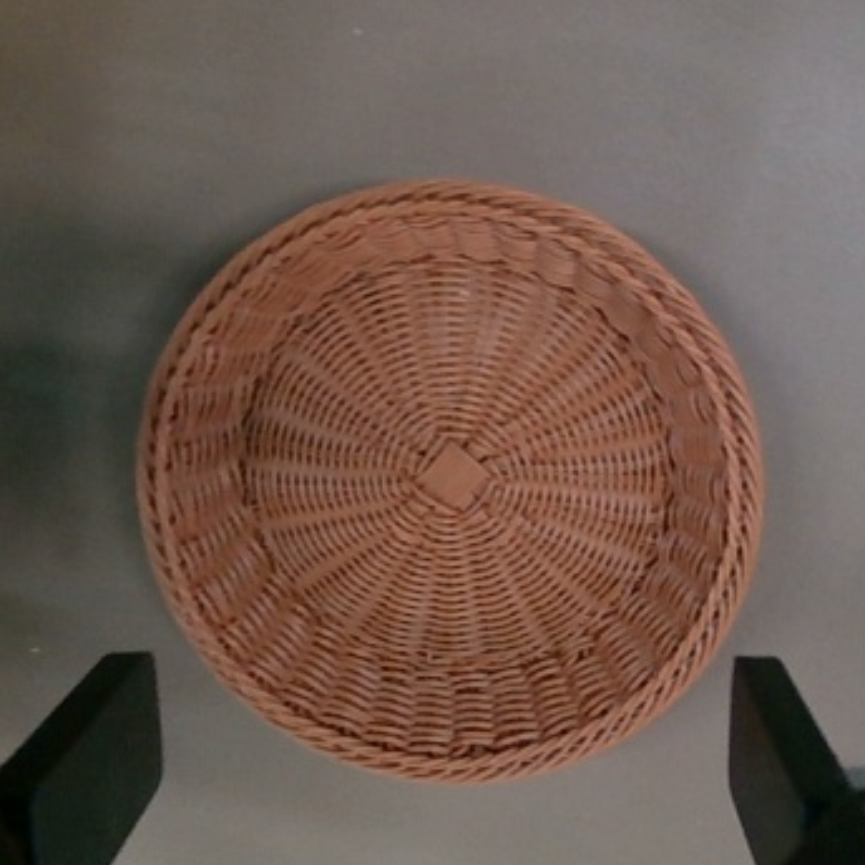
What distance is the round brown wicker basket seen at [448, 479] from the robot's fingertips?
A: 32.9 cm B: 17.3 cm
A

